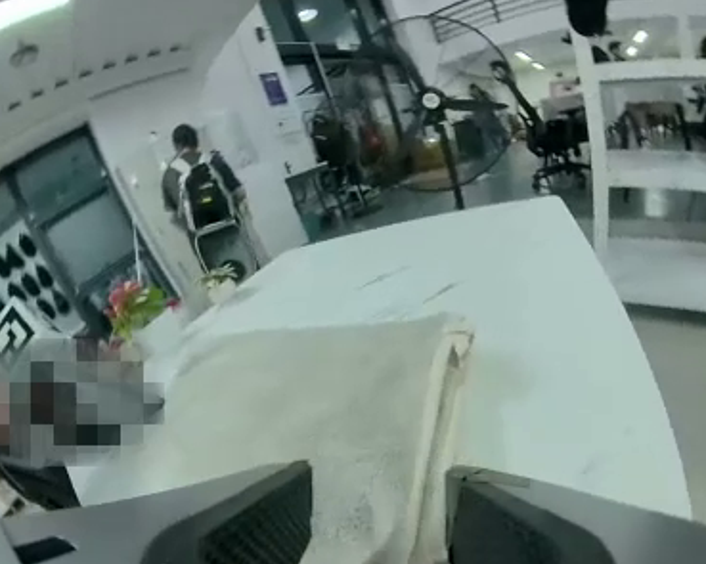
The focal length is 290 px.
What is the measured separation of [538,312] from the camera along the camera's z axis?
0.218 m

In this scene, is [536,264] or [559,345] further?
[536,264]

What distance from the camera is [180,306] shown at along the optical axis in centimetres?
255.6

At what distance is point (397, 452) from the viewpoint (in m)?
0.146

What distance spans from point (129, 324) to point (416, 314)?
1.566 ft

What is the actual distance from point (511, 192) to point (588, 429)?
2651 millimetres

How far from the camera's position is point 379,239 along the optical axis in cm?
58.8

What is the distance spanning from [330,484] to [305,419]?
62 mm

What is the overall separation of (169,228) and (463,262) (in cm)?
277.4

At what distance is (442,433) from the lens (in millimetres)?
146

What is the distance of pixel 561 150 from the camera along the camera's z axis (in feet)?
6.387

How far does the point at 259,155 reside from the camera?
318.8 centimetres

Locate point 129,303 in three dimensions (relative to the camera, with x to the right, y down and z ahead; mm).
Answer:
(-380, 24, 431)

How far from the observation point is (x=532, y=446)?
12.3 cm

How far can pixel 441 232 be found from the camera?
0.498m

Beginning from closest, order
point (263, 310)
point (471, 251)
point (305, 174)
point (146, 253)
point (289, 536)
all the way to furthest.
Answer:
point (289, 536), point (471, 251), point (263, 310), point (146, 253), point (305, 174)

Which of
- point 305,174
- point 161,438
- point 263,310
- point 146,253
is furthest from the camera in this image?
point 305,174

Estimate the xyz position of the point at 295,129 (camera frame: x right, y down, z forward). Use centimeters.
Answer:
(-76.5, -201.8, 366.9)

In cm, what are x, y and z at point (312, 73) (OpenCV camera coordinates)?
(-66.6, -328.2, 416.9)

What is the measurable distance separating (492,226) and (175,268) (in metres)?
2.844

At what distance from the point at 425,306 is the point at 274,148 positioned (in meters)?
3.712

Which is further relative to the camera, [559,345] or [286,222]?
[286,222]

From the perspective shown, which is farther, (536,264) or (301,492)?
(536,264)
